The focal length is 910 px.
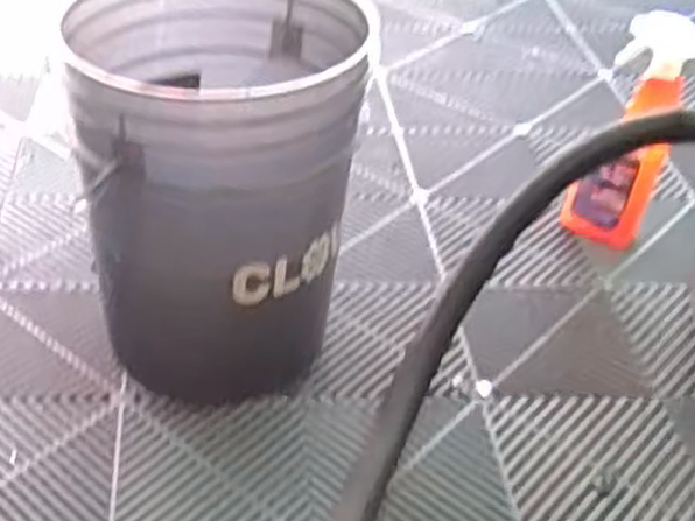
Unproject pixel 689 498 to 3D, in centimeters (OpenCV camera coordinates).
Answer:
(32.5, 23.5, 93.9)

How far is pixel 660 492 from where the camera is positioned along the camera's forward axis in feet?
3.076

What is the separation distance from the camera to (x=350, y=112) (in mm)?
849

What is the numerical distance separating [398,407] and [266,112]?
334 mm

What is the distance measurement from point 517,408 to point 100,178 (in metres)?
0.506

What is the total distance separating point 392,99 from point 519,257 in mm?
443

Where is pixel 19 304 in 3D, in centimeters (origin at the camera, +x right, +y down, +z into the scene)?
(-40.6, 5.4, 107.6)

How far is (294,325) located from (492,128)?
2.061 feet

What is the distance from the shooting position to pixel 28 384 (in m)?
0.979

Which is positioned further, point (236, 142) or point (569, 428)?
point (569, 428)

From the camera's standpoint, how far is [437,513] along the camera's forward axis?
89.7cm

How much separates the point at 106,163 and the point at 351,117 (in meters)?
0.227

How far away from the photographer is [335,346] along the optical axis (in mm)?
1068

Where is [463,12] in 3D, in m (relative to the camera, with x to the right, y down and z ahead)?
(0.202, -0.460, 1.810)

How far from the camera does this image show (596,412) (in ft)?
3.339

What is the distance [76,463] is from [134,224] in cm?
26.3

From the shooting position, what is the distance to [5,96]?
4.718ft

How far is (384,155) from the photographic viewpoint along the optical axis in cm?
140.9

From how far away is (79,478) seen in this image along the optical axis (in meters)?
0.889
